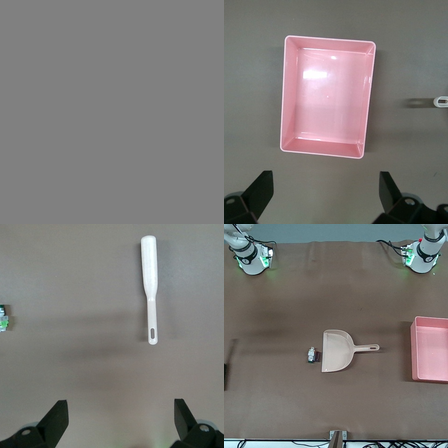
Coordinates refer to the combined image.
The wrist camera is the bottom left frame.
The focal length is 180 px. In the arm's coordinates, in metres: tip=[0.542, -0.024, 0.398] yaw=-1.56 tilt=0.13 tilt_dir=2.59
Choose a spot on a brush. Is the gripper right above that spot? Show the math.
Brush: at (150, 280)
Where the gripper would land: (137, 326)
Offset right in the picture ~ 0.036 m
Offset up in the picture ~ 0.131 m
Picture right, in the arm's axes = (cos(yaw), sin(yaw)) = (cos(-1.56), sin(-1.56)) = (0.011, -1.000)
Picture up, in the arm's axes = (-sin(yaw), cos(yaw)) = (1.000, 0.011)
Move = offset right * picture right + offset up * picture up = 0.036 * (0.011, -1.000) + 0.131 * (1.000, 0.011) = (0.131, -0.035) m
Target = tip + move = (0.542, -0.024) + (0.131, -0.035) = (0.673, -0.059) m
Distance to move = sqrt(0.131**2 + (-0.035)**2) = 0.136 m
Lined up (within 0.02 m)? 0.136 >= 0.02, so no
